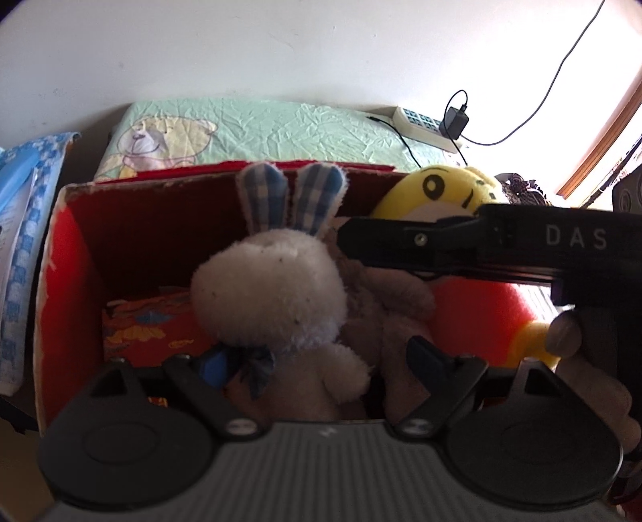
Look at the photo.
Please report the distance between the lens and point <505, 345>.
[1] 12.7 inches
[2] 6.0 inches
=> 2
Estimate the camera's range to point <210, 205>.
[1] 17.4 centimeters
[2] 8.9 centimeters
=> 1
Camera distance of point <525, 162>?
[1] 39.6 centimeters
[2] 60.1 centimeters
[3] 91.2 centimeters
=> 3
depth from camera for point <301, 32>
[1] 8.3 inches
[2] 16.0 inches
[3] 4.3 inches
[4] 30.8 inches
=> 2
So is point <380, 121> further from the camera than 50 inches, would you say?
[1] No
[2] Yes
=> 1
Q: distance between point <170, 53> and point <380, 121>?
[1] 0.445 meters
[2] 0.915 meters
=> 1
